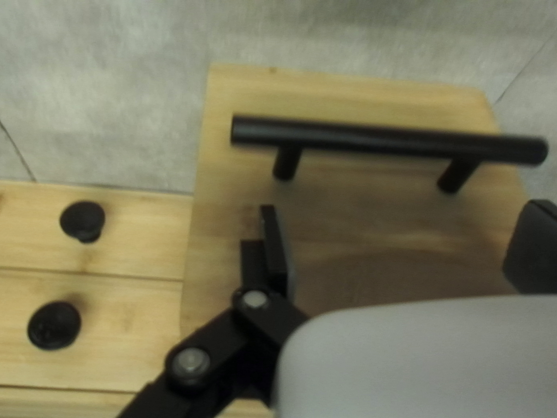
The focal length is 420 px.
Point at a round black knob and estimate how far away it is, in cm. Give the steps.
Position in the image: (55, 325)
Edges: (27, 325), (80, 325)
Apparent size = 80 - 27 = 53 px
True size ≈ 3.1 cm
Depth = focal length * true size / apparent size = 420 * 3.1 / 53 = 24.6 cm
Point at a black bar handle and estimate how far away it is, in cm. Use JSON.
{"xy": [387, 141], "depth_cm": 16.9}
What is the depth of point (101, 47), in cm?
22.3
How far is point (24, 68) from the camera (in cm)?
23.5
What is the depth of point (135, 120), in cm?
27.1
